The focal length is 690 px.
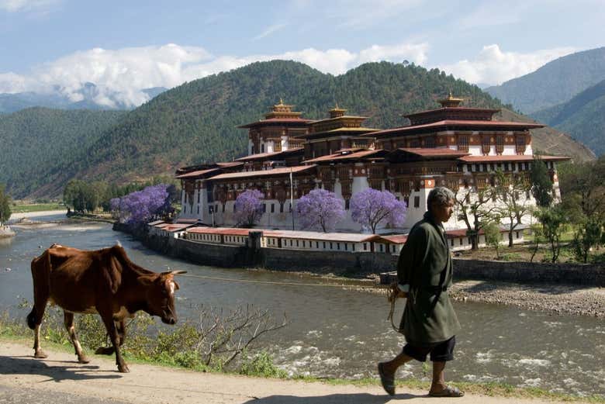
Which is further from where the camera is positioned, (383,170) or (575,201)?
(383,170)

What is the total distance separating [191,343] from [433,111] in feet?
195

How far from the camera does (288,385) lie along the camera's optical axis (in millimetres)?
11883

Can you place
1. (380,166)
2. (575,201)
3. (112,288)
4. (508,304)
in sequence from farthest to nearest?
(380,166)
(575,201)
(508,304)
(112,288)

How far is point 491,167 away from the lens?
6631cm

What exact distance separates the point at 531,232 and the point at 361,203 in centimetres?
1518

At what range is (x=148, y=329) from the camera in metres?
31.0

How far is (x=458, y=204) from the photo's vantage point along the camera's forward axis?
2260 inches

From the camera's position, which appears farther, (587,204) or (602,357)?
(587,204)

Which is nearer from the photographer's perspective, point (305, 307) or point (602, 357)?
point (602, 357)

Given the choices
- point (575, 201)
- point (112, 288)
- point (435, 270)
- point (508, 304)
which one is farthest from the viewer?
point (575, 201)

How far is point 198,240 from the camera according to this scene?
7562 centimetres

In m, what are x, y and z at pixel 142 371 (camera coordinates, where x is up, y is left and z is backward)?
(-3.14, 2.98, -12.89)

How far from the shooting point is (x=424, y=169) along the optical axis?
2454 inches

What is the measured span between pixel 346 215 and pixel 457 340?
1468 inches

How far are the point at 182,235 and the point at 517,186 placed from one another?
37.1m

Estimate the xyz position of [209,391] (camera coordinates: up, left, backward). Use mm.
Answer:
(-3104, 1533, -11383)

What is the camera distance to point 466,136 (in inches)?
2778

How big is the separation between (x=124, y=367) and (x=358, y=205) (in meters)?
51.2

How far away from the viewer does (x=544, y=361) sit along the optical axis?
27.4 metres

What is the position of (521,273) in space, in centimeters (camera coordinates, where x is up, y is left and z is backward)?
(-454, -1395, -4419)

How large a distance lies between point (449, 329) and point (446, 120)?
2528 inches

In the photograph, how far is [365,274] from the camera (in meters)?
52.2
